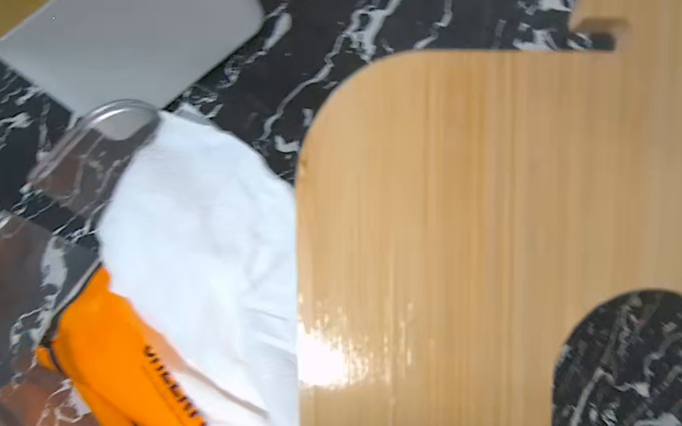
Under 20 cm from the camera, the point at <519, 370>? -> yes
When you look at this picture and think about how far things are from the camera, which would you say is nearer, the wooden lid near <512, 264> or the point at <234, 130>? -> wooden lid near <512, 264>
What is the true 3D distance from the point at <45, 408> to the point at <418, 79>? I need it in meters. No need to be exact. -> 0.23
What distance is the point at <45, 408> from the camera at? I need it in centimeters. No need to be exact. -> 25
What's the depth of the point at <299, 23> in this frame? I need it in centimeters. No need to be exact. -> 37
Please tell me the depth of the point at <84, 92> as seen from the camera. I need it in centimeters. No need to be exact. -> 33
